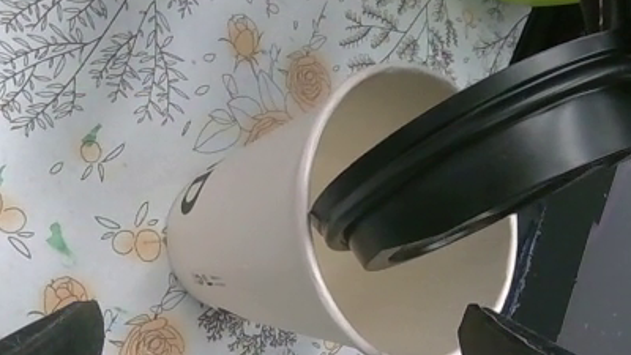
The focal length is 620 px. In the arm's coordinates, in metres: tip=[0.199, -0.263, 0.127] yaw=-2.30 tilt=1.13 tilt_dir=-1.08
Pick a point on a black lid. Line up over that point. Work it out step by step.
Black lid: pixel (568, 111)
Going straight down, the gripper lands at: (116, 321)
Error right in the image ≈ 0.027 m
Error up in the image ≈ 0.040 m
Image right, in the arm's axes = (cos(yaw), sin(yaw)) = (cos(-2.30), sin(-2.30)) = (-0.666, -0.746)
Image up, in the arm's axes = (-sin(yaw), cos(yaw)) = (0.746, -0.666)
Move = error right * image right + error up * image up = 0.027 * (-0.666, -0.746) + 0.040 * (0.746, -0.666) = (0.012, -0.047) m
New position = tip + move = (0.199, -0.263) + (0.012, -0.047) = (0.211, -0.310) m
Length of the move = sqrt(0.012^2 + (-0.047)^2) = 0.049 m
Lined up before the move (within 0.02 m)? 0.049 >= 0.02, so no
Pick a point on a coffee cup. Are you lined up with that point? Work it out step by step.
Coffee cup: pixel (245, 250)
Going straight down, the gripper lands at: (116, 321)
Error right in the image ≈ 0.010 m
Error up in the image ≈ 0.021 m
Image right, in the arm's axes = (cos(yaw), sin(yaw)) = (cos(-2.30), sin(-2.30)) = (-0.666, -0.746)
Image up, in the arm's axes = (-sin(yaw), cos(yaw)) = (0.746, -0.666)
Move = error right * image right + error up * image up = 0.010 * (-0.666, -0.746) + 0.021 * (0.746, -0.666) = (0.009, -0.021) m
New position = tip + move = (0.199, -0.263) + (0.009, -0.021) = (0.208, -0.284) m
Length of the move = sqrt(0.009^2 + (-0.021)^2) = 0.023 m
Lined up (within 0.02 m)? 0.023 >= 0.02, so no
